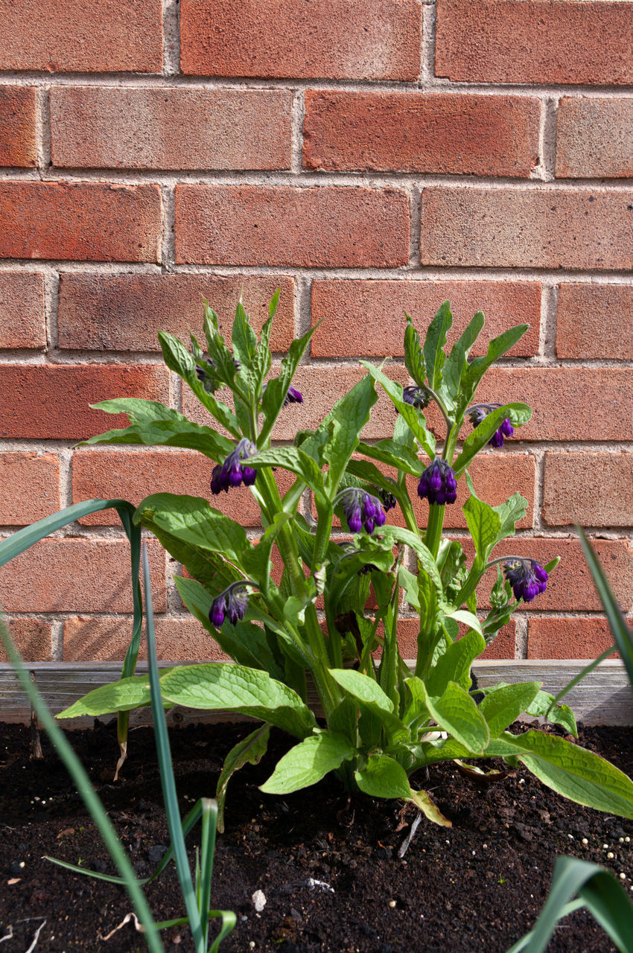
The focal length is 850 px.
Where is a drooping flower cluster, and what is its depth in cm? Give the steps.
Position in the image: (234, 469)
Opposite edges: (214, 493), (255, 445)
Apparent size = sqrt((255 - 214)**2 + (493 - 445)**2) = 63 px
Real size ~ 4.2 cm
Distance = focal length * real size / apparent size = 850 * 4.2 / 63 = 56.7 cm
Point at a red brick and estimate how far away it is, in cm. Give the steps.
Position in the image: (170, 128)
Opposite edges: (51, 126), (289, 129)
Apparent size = sqrt((289 - 51)**2 + (129 - 126)**2) = 238 px
Real size ~ 23.3 cm
Distance = focal length * real size / apparent size = 850 * 23.3 / 238 = 83.2 cm
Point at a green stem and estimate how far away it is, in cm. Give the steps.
Position in the image: (434, 529)
Opposite edges: (433, 558), (436, 503)
Apparent size = sqrt((436 - 433)**2 + (558 - 503)**2) = 55 px
Real size ~ 4.4 cm
Distance = focal length * real size / apparent size = 850 * 4.4 / 55 = 68.0 cm
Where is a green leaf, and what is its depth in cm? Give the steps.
Position in the image: (239, 695)
Opposite edges: (165, 676), (313, 715)
Apparent size = sqrt((313 - 165)**2 + (715 - 676)**2) = 153 px
Real size ~ 11.2 cm
Distance = focal length * real size / apparent size = 850 * 11.2 / 153 = 62.2 cm
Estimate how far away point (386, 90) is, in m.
0.828
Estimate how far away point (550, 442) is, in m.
0.875
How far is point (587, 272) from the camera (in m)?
0.856
